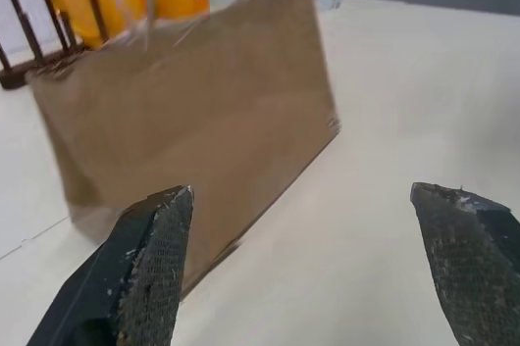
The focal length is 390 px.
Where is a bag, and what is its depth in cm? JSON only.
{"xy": [194, 102], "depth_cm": 21.8}
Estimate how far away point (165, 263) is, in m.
0.079
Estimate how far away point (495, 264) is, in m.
0.067
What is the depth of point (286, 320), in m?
0.189
